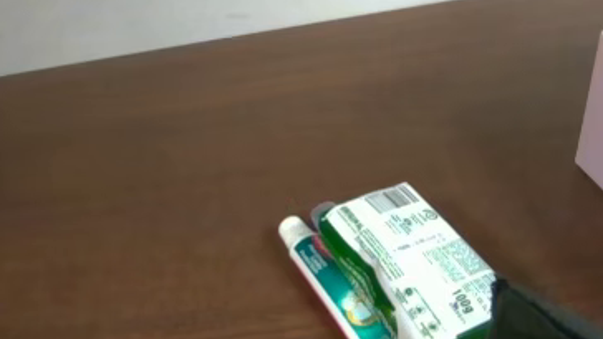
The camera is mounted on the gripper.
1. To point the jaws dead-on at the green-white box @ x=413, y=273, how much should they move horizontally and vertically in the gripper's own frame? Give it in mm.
82 mm right / 95 mm down
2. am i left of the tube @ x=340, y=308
Yep
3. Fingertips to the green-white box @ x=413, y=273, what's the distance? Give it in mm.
172 mm
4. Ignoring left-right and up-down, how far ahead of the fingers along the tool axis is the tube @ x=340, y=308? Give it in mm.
132 mm
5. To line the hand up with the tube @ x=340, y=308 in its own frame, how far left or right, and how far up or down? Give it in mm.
54 mm right / 130 mm down
